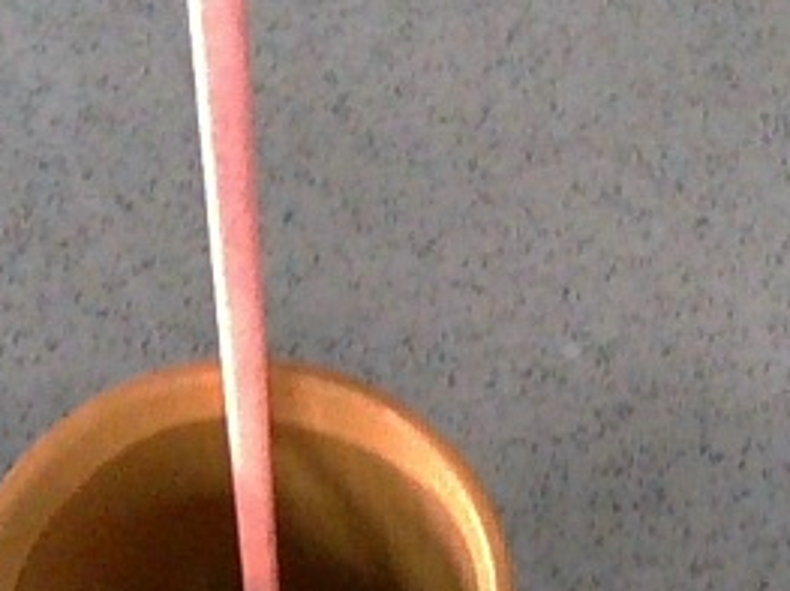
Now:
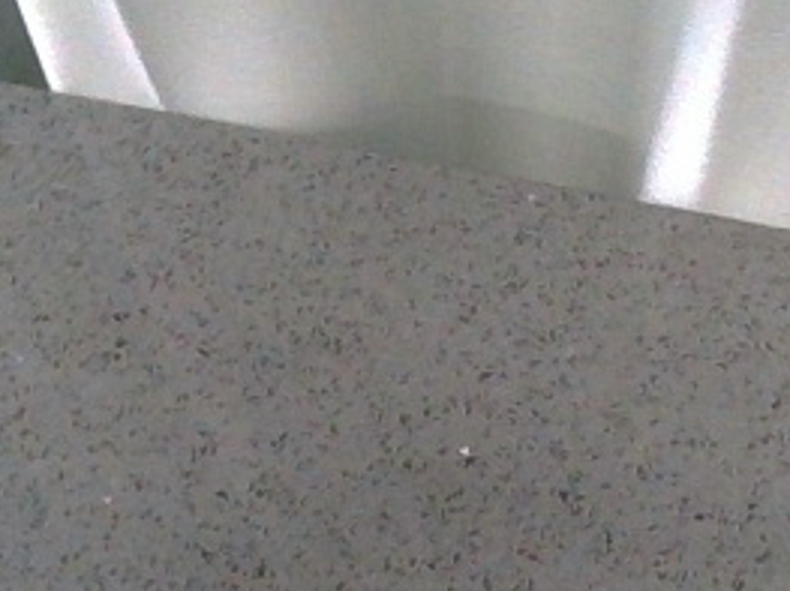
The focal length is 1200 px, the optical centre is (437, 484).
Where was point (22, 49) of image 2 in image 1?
out of view
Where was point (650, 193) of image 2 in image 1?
out of view
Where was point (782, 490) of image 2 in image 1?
[511, 99]
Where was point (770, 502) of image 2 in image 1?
[501, 107]
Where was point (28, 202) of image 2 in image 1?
out of view
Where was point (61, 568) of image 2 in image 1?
out of view
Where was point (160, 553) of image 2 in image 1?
[5, 165]
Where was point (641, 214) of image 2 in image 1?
out of view
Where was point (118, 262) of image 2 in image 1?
out of view
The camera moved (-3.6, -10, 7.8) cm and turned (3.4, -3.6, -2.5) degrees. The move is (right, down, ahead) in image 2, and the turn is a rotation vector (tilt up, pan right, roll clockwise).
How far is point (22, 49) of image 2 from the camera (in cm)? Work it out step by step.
Match in image 1: out of view, so can't triangulate
Depth by eye ≈ 40.8 cm
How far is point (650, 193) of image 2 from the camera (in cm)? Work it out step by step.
Match in image 1: out of view, so can't triangulate
Depth by eye ≈ 36.3 cm
